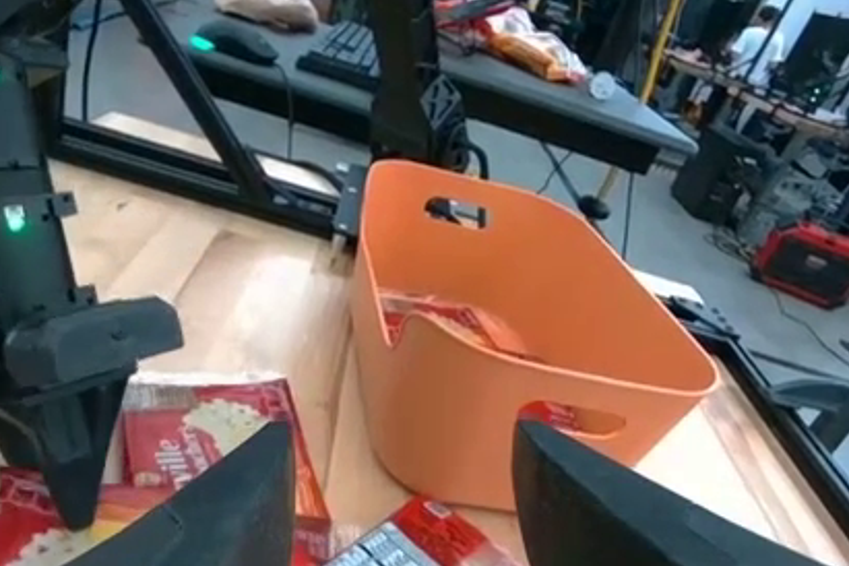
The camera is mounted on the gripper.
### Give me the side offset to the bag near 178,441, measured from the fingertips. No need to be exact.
The side offset from the fingertips to the bag works out to 11 centimeters left.

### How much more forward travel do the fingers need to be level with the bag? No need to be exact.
Projected onto the approach axis, the distance from the fingertips to the bag comes to 23 centimeters.

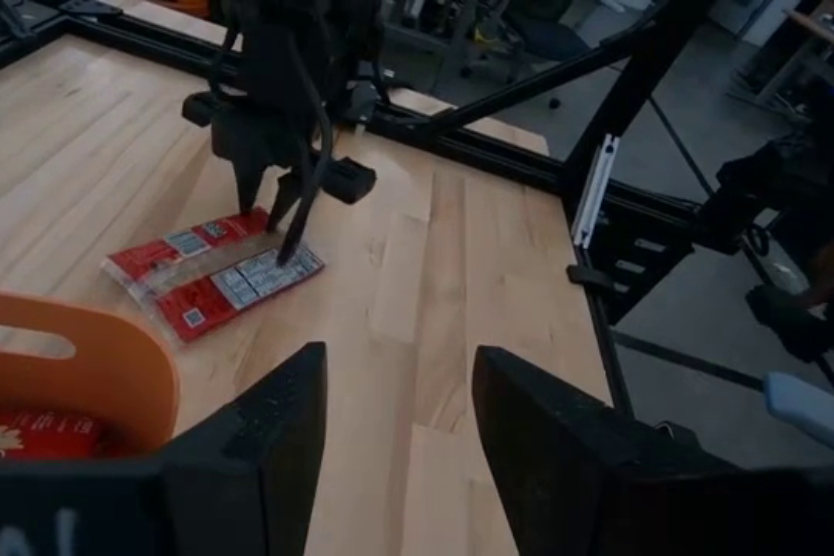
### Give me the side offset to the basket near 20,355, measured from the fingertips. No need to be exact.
The side offset from the fingertips to the basket near 20,355 works out to 19 centimeters left.

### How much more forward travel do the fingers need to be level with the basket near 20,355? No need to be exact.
Projected onto the approach axis, the distance from the fingertips to the basket near 20,355 comes to 13 centimeters.

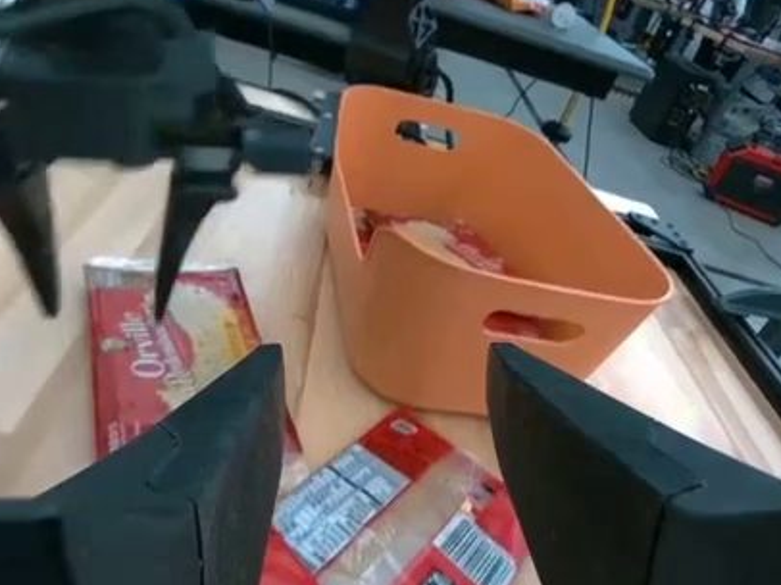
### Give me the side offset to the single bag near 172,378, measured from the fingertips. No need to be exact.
The side offset from the fingertips to the single bag near 172,378 works out to 10 centimeters left.

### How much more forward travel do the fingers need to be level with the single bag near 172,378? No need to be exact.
Projected onto the approach axis, the distance from the fingertips to the single bag near 172,378 comes to 22 centimeters.

